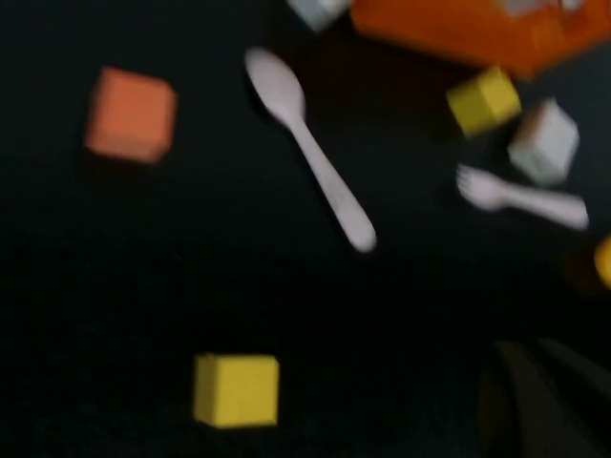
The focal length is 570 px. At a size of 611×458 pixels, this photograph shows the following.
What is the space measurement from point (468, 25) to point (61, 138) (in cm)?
31.8

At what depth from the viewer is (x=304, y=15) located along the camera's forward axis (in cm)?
44.4

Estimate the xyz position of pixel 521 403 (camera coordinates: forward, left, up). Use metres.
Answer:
(0.088, -0.033, -0.025)

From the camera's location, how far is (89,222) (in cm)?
33.6

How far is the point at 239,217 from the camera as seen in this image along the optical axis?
1.253ft

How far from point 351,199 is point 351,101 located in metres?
0.08

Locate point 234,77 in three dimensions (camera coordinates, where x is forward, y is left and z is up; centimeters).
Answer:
(40.6, 4.7, 11.2)

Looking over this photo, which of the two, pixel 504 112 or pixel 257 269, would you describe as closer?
pixel 257 269

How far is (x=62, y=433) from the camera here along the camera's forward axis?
12.01 inches

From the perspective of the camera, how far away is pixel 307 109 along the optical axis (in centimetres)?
42.9

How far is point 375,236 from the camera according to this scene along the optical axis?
1.420 feet

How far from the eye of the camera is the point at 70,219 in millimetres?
331

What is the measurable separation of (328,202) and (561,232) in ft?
0.82

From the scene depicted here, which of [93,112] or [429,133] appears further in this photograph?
[429,133]

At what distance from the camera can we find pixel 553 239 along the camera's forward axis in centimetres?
52.5

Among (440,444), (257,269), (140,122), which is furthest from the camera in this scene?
(440,444)

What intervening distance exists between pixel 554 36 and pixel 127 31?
33.5 cm

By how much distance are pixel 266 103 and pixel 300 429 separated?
22.3 cm

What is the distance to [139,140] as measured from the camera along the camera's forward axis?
328 mm

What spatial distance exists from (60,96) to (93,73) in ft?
0.09

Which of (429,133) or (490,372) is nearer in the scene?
(490,372)

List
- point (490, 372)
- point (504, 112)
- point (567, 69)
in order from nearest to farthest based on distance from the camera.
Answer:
point (490, 372) → point (504, 112) → point (567, 69)

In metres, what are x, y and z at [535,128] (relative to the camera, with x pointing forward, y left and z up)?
(0.504, -0.203, 0.095)
